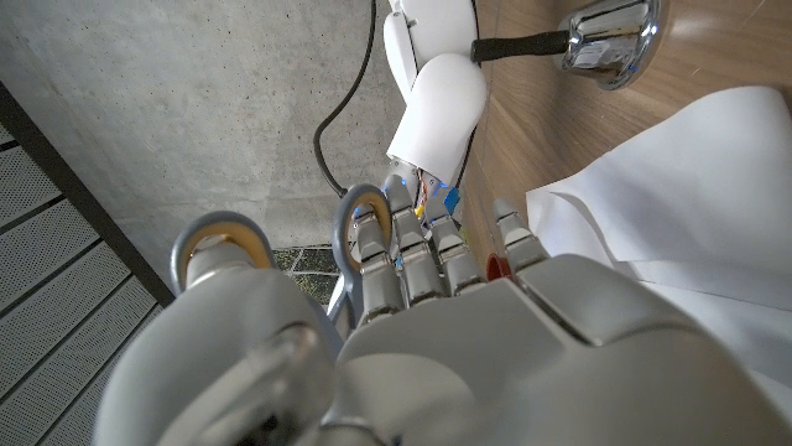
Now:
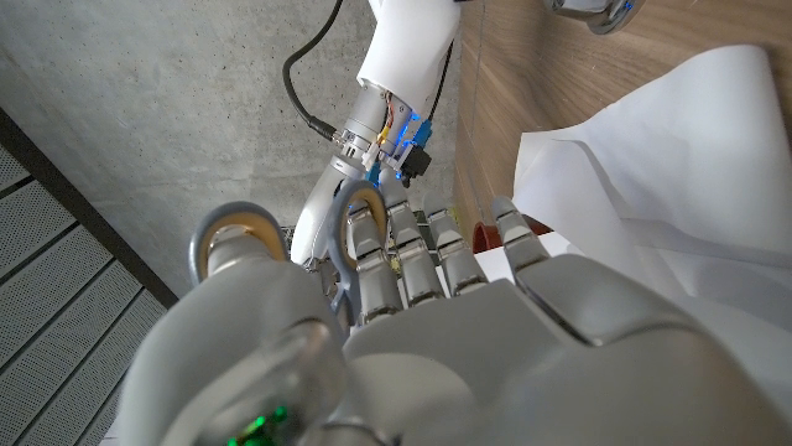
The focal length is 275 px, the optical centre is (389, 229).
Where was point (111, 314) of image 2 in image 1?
[126, 328]
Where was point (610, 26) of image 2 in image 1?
[617, 84]
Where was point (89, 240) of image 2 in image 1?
[110, 257]
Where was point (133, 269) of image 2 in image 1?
[148, 285]
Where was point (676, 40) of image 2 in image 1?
[678, 103]
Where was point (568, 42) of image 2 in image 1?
[578, 91]
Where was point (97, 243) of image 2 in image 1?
[117, 259]
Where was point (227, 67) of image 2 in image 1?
[250, 97]
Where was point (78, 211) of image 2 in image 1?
[102, 228]
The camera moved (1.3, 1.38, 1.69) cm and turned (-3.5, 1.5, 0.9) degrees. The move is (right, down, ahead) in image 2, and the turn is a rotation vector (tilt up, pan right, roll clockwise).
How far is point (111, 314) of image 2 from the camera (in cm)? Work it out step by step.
Match in image 1: (126, 328)
Lens distortion: small, but non-square pixels can throw off triangulation
Depth by eye ≈ 124.3 cm
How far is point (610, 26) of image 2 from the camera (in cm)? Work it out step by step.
Match in image 1: (617, 84)
Lens distortion: small, but non-square pixels can throw off triangulation
Depth by eye ≈ 21.4 cm
